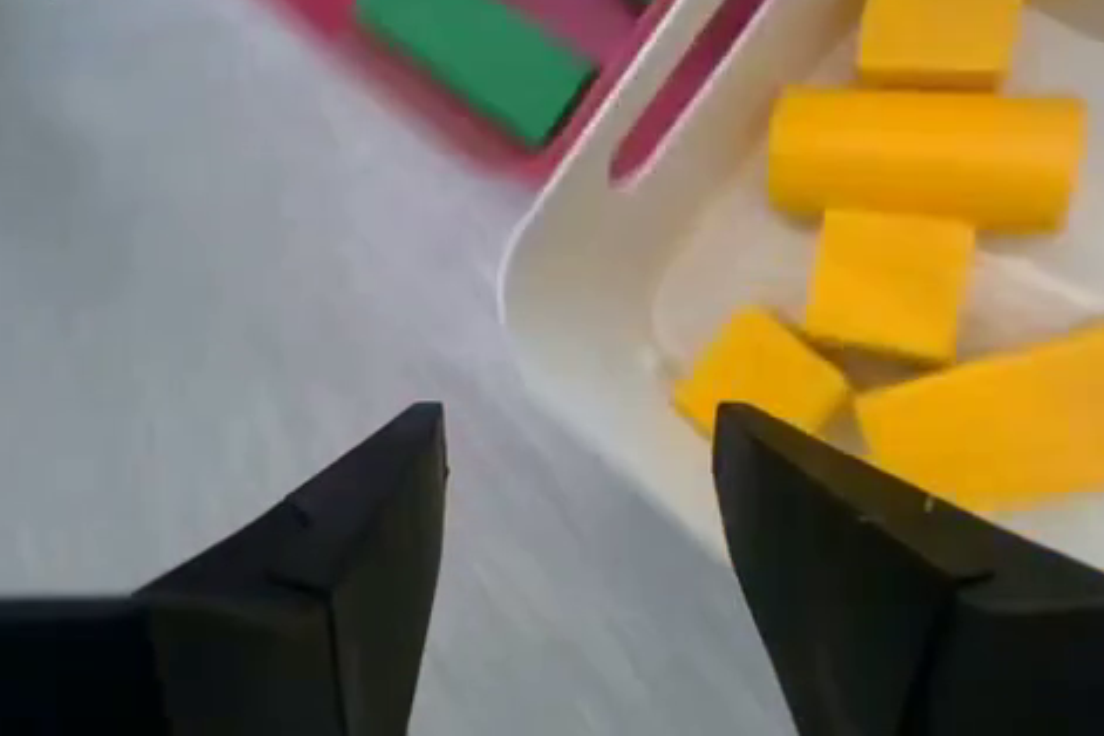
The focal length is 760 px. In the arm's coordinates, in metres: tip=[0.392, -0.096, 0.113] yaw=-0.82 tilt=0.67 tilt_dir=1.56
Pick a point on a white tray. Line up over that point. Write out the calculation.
White tray: at (566, 244)
Going straight down, the gripper lands at: (750, 414)
Gap right in the picture ≈ -0.025 m
Gap up in the picture ≈ 0.038 m
Picture right, in the arm's axes = (cos(yaw), sin(yaw)) = (cos(-0.82), sin(-0.82)) = (0.682, -0.731)
Picture up, in the arm's axes = (-sin(yaw), cos(yaw)) = (0.731, 0.682)
Move = gap right × picture right + gap up × picture up = -0.025 × (0.682, -0.731) + 0.038 × (0.731, 0.682) = (0.011, 0.044) m
Target = tip + move = (0.392, -0.096) + (0.011, 0.044) = (0.403, -0.052) m
Distance to move = √(0.011² + 0.044²) = 0.045 m
Lined up to begin with (within 0.02 m)? 0.045 ≥ 0.02, so no
